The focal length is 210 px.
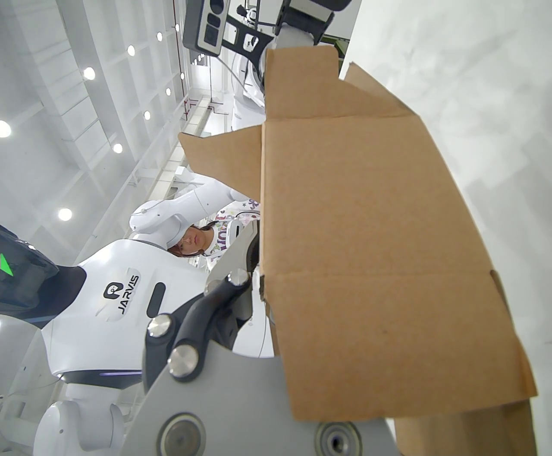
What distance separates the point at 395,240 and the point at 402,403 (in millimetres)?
47

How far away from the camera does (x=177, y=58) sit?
5.687 m

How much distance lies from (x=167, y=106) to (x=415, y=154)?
23.619 ft

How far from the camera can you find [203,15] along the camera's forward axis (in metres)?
0.197

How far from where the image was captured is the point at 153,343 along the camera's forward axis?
6.3cm

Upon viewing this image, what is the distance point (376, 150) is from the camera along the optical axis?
91mm

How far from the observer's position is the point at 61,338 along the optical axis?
318mm

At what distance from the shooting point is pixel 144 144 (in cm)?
524.0

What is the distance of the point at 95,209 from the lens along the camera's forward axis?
13.837 ft

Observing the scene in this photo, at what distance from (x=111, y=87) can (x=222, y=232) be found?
16.195 feet

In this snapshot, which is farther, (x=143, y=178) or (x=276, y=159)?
(x=143, y=178)

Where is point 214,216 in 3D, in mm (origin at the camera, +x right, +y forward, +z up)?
(-317, 1135, -9)

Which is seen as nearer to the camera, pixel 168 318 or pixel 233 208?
pixel 168 318

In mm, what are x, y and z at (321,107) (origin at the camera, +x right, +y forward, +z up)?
(23, 97, 51)

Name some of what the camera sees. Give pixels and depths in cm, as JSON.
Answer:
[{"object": "broad carton panel", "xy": [366, 259], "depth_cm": 6.8}]

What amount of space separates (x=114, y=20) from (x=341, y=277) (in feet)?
19.396

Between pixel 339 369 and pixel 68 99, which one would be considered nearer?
pixel 339 369

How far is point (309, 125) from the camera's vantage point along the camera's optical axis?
0.096 metres
